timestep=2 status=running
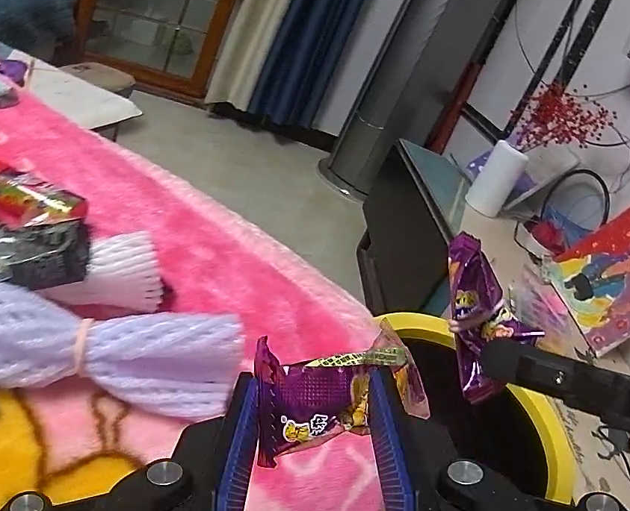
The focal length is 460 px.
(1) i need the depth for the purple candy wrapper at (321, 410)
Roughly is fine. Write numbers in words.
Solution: twelve centimetres
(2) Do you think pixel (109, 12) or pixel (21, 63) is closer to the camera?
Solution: pixel (21, 63)
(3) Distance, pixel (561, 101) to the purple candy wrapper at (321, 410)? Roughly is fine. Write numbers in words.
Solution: one hundred twenty centimetres
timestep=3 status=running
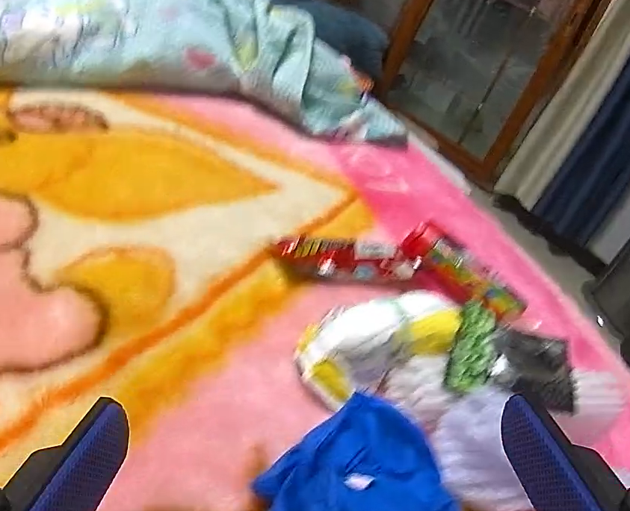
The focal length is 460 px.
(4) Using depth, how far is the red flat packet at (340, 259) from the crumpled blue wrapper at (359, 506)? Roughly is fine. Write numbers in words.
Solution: sixteen centimetres
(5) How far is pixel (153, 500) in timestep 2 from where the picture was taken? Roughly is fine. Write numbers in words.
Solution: seven centimetres
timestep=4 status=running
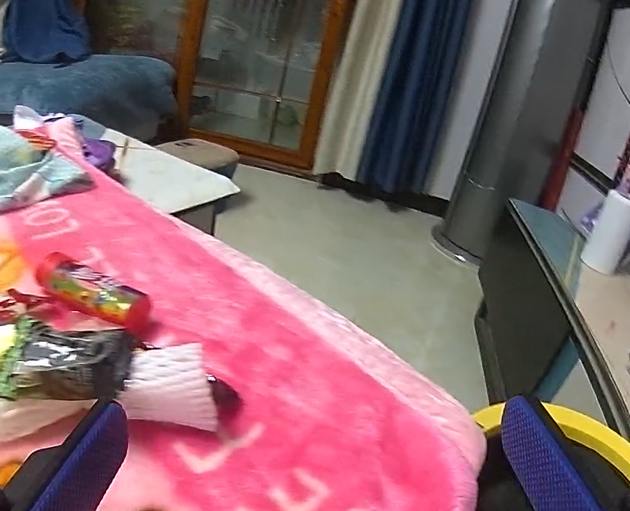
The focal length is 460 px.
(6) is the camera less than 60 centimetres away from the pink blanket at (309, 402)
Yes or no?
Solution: yes
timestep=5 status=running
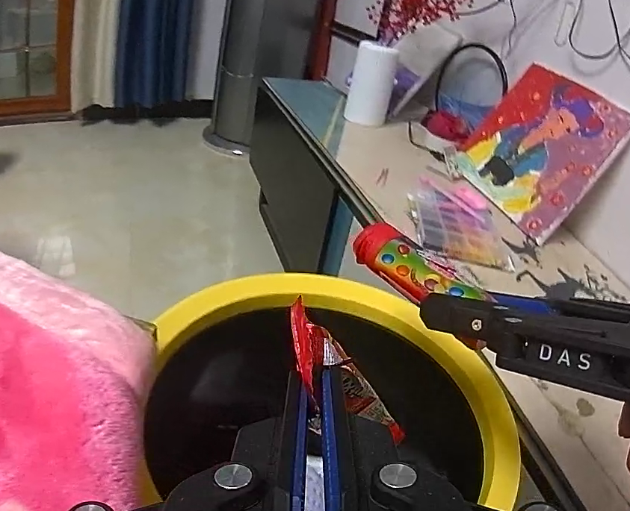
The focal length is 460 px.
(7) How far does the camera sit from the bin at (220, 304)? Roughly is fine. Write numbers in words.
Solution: thirty-four centimetres
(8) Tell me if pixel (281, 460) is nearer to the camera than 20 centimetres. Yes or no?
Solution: yes
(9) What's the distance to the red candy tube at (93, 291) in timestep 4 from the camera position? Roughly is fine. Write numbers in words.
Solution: twenty-nine centimetres
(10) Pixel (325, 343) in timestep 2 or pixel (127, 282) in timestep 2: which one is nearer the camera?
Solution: pixel (127, 282) in timestep 2
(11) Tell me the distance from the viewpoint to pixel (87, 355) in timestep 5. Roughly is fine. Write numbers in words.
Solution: twenty-one centimetres
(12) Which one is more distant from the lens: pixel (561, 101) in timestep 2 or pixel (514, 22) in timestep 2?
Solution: pixel (514, 22) in timestep 2
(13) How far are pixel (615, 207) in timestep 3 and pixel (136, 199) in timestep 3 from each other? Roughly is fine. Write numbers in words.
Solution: two hundred twenty-one centimetres
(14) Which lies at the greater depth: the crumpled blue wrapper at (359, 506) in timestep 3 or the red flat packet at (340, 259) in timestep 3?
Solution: the red flat packet
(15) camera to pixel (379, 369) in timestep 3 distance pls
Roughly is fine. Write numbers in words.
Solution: twenty centimetres
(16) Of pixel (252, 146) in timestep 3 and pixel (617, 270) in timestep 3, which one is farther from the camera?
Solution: pixel (617, 270) in timestep 3
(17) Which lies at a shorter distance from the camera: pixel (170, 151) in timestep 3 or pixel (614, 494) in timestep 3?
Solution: pixel (614, 494) in timestep 3
